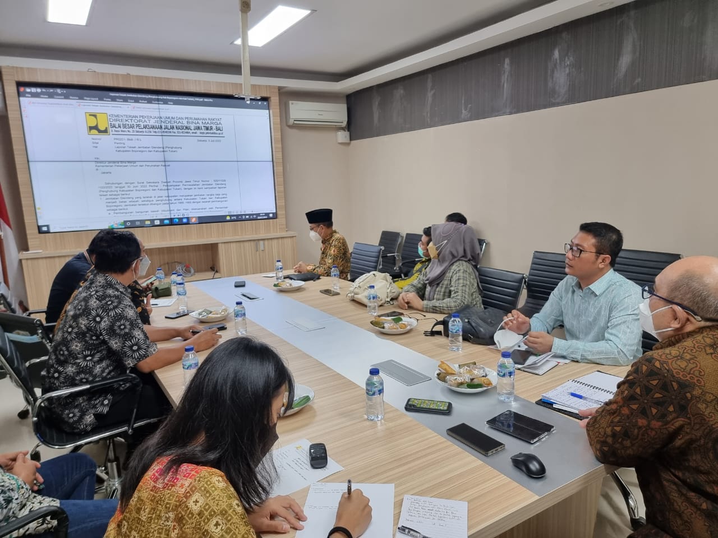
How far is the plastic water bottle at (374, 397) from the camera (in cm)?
152.4
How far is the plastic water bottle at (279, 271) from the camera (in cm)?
401.6
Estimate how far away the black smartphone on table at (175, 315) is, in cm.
301.0
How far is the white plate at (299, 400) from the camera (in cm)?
169.0
